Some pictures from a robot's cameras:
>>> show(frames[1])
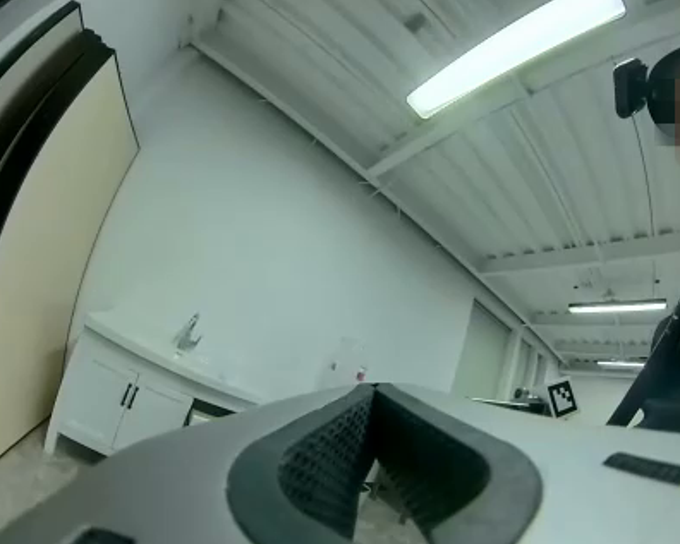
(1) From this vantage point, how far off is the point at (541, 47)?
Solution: 0.70 m.
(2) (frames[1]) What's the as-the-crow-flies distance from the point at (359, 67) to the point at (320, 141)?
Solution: 0.83 m.
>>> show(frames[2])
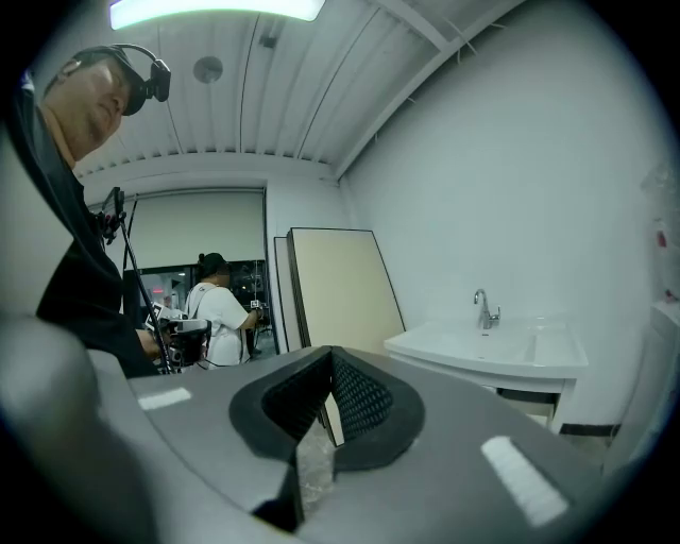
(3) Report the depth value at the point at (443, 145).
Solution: 0.94 m.
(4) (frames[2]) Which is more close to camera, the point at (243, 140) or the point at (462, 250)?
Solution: The point at (462, 250).
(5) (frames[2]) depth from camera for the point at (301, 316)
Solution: 1.25 m.
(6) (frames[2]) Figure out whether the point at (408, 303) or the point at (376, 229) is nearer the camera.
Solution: The point at (408, 303).
